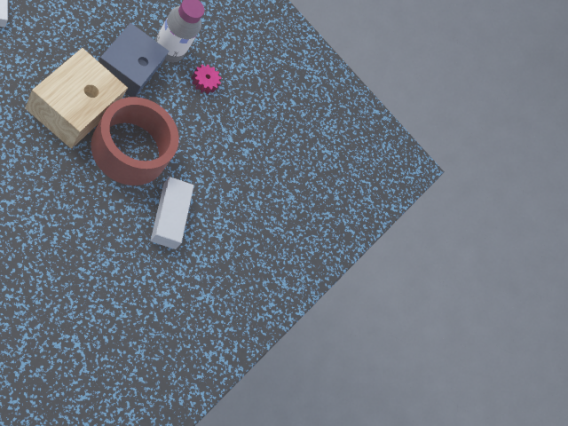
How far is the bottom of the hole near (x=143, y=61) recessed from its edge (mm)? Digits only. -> 7
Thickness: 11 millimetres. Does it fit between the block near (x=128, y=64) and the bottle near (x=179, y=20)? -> no
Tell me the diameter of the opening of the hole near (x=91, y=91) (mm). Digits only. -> 18
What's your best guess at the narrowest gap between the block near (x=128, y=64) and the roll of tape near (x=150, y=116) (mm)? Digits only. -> 26
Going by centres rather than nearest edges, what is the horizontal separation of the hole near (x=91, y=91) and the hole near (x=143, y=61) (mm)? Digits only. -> 94
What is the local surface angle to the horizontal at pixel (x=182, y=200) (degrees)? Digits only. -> 0
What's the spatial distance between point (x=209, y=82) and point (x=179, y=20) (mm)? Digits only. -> 97
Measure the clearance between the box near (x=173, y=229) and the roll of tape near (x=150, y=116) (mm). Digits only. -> 11
